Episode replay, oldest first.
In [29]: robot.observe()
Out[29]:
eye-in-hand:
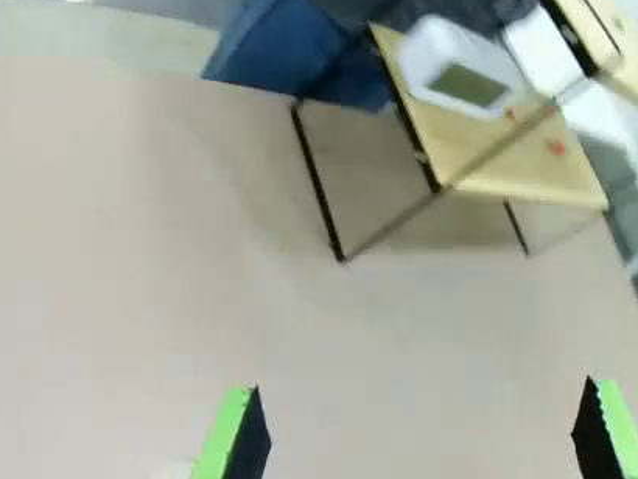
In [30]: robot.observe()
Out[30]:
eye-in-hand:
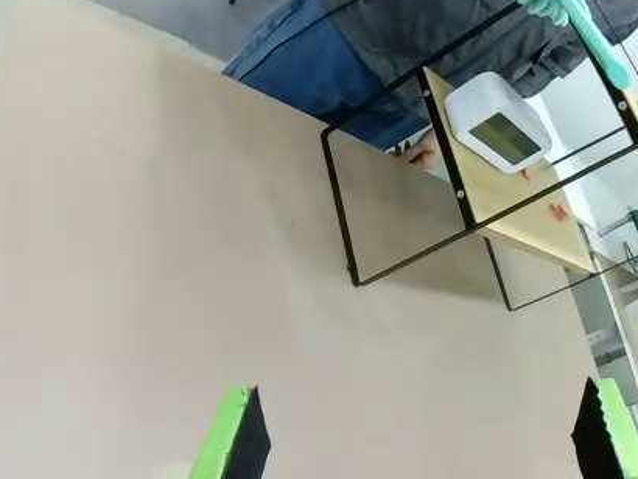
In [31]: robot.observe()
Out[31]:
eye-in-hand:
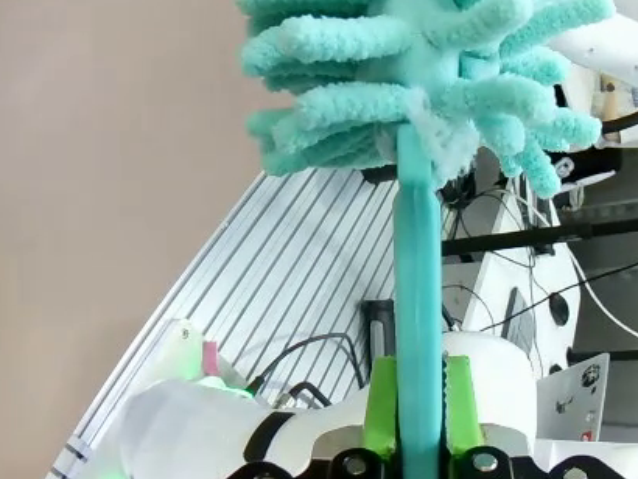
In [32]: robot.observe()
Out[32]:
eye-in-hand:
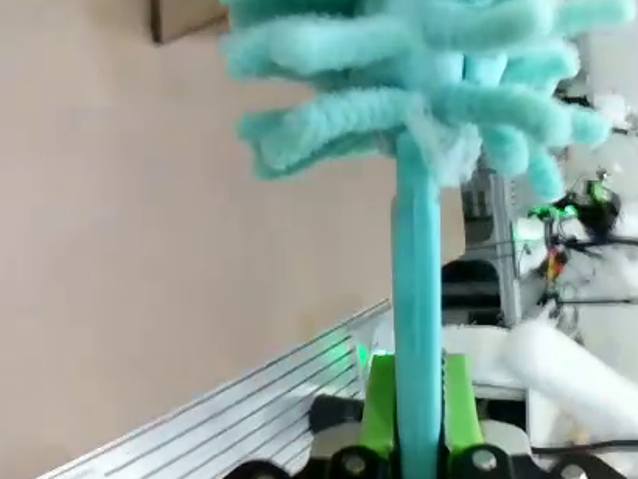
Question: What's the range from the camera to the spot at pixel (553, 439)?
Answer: 2.252 meters

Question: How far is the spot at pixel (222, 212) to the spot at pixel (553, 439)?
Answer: 2.195 meters

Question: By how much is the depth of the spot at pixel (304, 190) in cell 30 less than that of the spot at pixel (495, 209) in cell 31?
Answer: 0.565 meters

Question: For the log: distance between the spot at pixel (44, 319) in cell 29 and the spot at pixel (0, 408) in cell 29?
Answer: 0.078 meters

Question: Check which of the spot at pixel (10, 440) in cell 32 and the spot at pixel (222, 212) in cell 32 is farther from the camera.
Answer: the spot at pixel (222, 212) in cell 32

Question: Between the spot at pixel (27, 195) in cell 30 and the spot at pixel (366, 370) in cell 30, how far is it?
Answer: 0.365 meters

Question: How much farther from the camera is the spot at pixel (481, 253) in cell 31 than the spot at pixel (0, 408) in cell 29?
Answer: 0.716 meters

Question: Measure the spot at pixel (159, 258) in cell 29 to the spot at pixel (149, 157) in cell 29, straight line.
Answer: 0.106 meters

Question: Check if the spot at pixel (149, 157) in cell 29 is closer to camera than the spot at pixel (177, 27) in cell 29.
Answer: yes

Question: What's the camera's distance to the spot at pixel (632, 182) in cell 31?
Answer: 3.403 meters

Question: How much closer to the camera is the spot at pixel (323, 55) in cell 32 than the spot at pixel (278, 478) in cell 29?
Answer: 0.348 meters

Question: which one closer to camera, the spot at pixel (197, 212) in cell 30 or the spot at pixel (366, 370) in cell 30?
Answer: the spot at pixel (197, 212) in cell 30

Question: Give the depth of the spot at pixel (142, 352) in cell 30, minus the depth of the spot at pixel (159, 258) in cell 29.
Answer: -0.092 meters

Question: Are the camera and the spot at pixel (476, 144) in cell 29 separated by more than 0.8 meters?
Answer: no

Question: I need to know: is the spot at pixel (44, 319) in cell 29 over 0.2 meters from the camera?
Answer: yes

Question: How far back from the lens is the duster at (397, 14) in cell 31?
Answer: 0.107 meters

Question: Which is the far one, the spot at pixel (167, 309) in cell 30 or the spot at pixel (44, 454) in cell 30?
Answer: the spot at pixel (167, 309) in cell 30

